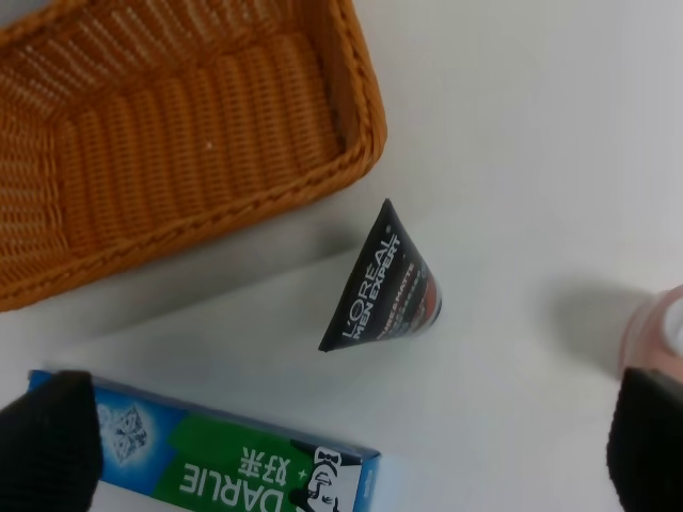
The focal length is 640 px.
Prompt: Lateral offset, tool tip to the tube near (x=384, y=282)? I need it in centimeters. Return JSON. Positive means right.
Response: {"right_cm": 1.8}

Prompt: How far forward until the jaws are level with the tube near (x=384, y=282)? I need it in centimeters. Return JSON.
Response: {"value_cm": 19.3}

